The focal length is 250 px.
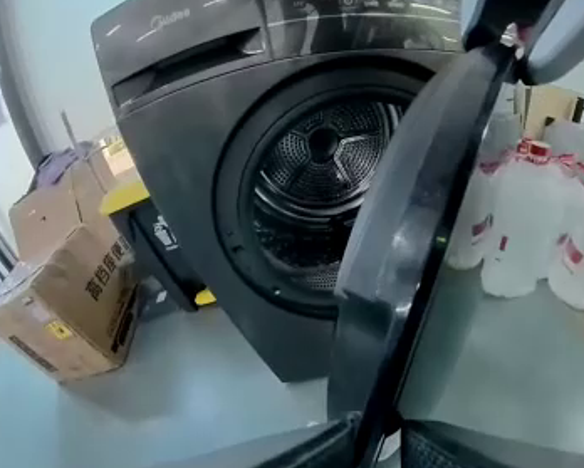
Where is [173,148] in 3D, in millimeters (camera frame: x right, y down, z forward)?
(-153, -111, 338)

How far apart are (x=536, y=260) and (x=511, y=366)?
371 millimetres

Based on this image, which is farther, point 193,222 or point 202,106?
point 193,222

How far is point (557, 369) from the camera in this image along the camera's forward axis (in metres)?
0.403

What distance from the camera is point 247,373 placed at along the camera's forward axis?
740 millimetres

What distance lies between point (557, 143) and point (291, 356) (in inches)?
67.58

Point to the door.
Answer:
[408, 235]

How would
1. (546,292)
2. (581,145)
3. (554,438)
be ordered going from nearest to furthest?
(554,438) < (546,292) < (581,145)

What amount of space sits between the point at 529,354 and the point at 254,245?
2.727ft

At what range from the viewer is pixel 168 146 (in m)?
0.337

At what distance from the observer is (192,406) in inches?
27.19

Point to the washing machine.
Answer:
[203,76]

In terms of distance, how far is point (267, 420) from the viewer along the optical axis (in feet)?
1.946

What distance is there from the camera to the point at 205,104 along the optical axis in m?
0.315

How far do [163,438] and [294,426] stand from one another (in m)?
0.427

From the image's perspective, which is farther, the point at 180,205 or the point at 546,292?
the point at 546,292

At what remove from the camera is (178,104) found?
12.30 inches

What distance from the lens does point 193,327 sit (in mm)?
975

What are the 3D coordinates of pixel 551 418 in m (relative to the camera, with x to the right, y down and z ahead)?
(0.656, 0.462, 0.310)
